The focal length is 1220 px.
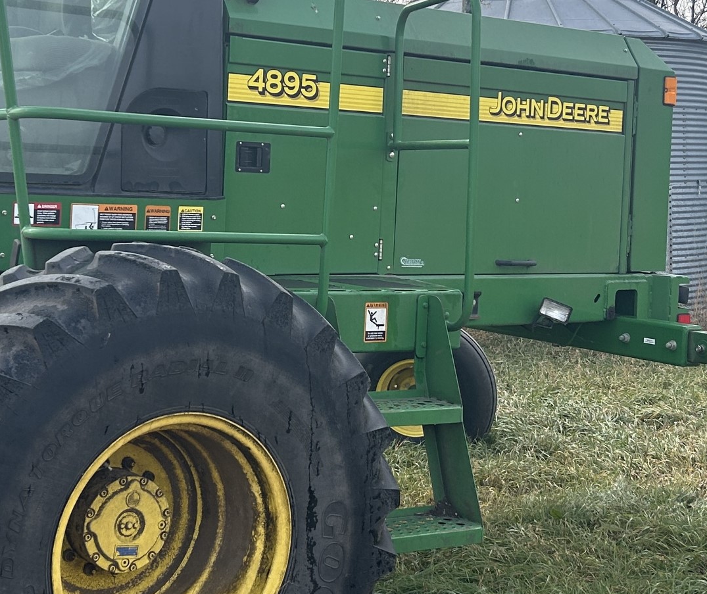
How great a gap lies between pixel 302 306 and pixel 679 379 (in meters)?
7.57

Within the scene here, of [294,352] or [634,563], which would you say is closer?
[294,352]

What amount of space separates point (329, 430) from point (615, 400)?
6.18 metres

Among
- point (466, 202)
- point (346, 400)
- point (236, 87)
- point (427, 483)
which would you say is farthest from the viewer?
point (427, 483)

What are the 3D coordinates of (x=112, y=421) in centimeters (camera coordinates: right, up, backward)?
(-62, -32, -312)

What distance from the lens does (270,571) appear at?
3.47m

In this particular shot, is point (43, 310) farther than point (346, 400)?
No

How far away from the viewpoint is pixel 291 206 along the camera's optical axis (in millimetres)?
4942

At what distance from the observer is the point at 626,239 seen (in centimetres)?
662

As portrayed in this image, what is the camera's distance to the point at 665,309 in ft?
21.4

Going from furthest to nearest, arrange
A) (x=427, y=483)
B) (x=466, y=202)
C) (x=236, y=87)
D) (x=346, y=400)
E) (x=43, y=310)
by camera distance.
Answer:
(x=427, y=483)
(x=466, y=202)
(x=236, y=87)
(x=346, y=400)
(x=43, y=310)

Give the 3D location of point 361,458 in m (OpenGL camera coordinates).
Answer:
(0.02, -0.46, -3.63)

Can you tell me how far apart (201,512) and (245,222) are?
4.85 feet

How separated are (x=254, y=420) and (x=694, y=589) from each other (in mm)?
2466

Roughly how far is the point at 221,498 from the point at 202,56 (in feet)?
5.48

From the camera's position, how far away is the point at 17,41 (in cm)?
386

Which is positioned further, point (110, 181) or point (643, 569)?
point (643, 569)

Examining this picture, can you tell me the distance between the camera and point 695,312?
14.5m

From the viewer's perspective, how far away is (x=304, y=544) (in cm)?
349

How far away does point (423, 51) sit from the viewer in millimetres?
5477

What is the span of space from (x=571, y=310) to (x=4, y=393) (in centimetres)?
368

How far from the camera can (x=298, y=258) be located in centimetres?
486

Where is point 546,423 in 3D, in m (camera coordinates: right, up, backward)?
(1.27, -0.83, -8.52)
